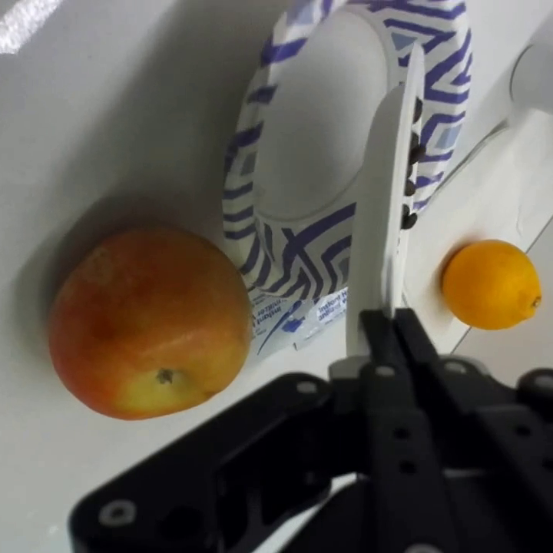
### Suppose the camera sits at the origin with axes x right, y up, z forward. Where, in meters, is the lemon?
[0.140, -0.003, 0.389]

